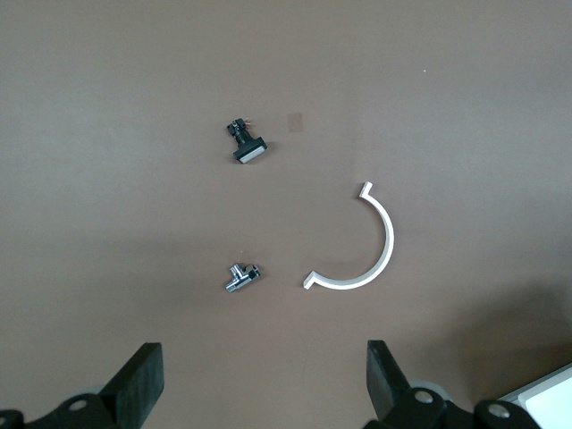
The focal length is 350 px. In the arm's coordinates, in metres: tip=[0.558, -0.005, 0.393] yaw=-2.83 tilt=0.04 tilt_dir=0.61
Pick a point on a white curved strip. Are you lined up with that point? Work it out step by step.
White curved strip: at (340, 285)
Spot straight below the gripper: (292, 231)
Error right in the picture: about 0.076 m
Error up in the picture: about -0.087 m
Picture right, in the arm's axes = (cos(yaw), sin(yaw)) = (cos(-2.83), sin(-2.83)) = (-0.952, -0.307)
Picture up, in the arm's axes = (-sin(yaw), cos(yaw)) = (0.307, -0.952)
Move = error right * picture right + error up * picture up = 0.076 * (-0.952, -0.307) + (-0.087) * (0.307, -0.952) = (-0.099, 0.059) m
New position = tip + move = (0.558, -0.005) + (-0.099, 0.059) = (0.459, 0.054) m
Distance to move = sqrt((-0.099)^2 + 0.059^2) = 0.115 m
Lined up (within 0.02 m)? 0.115 >= 0.02, so no
